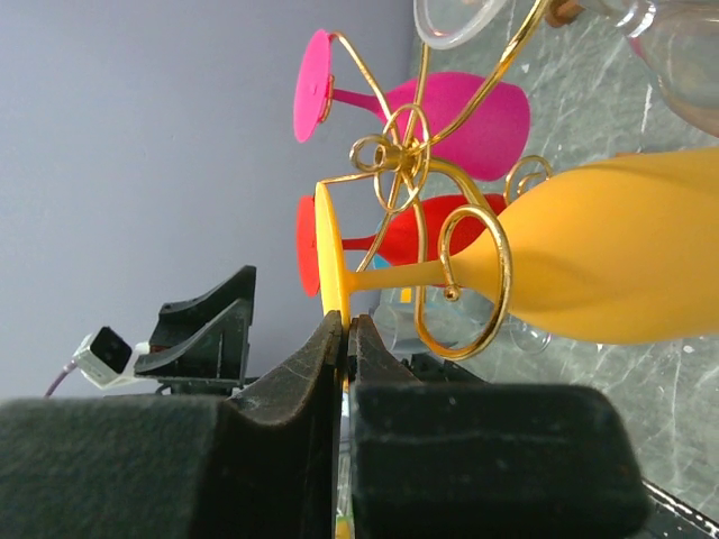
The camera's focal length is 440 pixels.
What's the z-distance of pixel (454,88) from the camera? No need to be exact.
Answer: 32 cm.
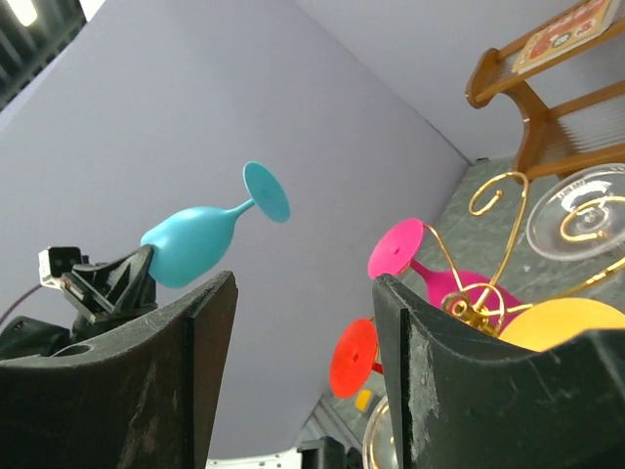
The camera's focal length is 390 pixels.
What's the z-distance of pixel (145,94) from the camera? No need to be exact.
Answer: 77 cm.
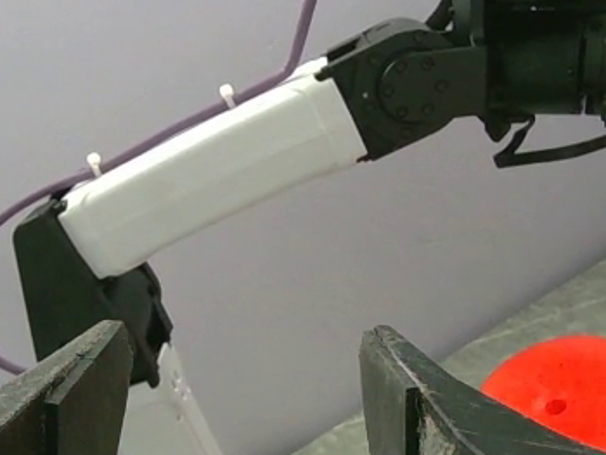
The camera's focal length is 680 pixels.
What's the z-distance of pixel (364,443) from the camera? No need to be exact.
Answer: 81 cm.
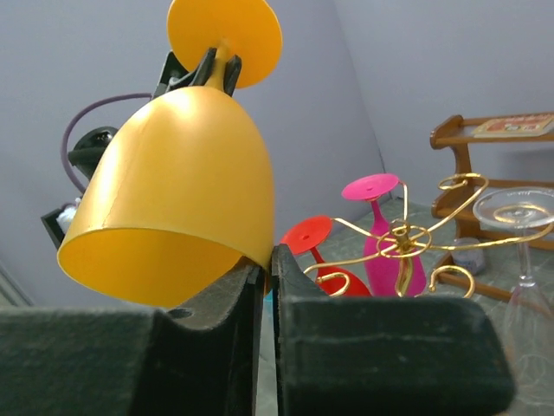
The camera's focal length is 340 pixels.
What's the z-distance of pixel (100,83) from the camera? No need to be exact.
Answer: 73 cm.
